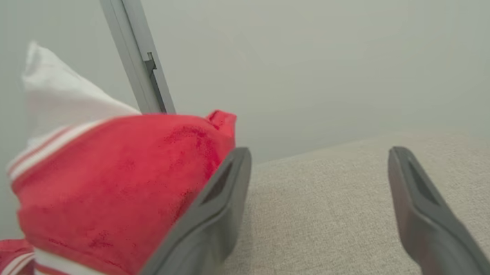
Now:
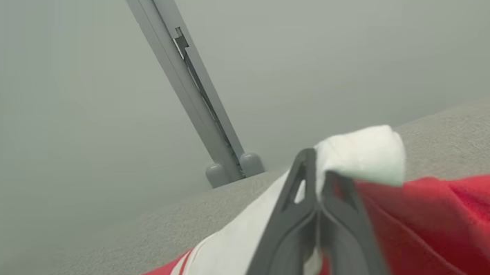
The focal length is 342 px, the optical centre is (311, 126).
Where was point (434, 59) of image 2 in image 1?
[361, 104]
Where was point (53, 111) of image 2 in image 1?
[22, 108]
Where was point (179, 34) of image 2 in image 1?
[149, 58]
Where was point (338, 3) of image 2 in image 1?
[287, 49]
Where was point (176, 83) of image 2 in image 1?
[140, 97]
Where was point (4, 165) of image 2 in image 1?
out of view
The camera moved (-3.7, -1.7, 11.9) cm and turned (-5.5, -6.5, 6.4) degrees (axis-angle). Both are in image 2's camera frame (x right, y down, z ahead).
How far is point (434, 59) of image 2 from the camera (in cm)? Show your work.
Match in image 1: (361, 104)
Lens distortion: small
Without the rotation = (361, 104) rotated by (5.5, 6.5, -6.4) degrees = (397, 62)
Parallax in x = 397 - 434 = -37 px
Pixels from centre = 397 - 311 = 86 px
Depth = (focal length * move right - pixels from centre * move ahead) / parallax = (342 * (-3.7) - 86 * 11.9) / (-37) = (-1265.4 - 1023.4) / (-37) = -2288.8 / (-37) = 61.9 cm
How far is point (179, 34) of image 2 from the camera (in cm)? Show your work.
Match in image 1: (149, 58)
Lens distortion: small
Without the rotation = (149, 58) rotated by (5.5, 6.5, -6.4) degrees = (183, 43)
Parallax in y = 43 - 34 = 9 px, too small to triangulate
Depth by eye ~ 56.6 cm
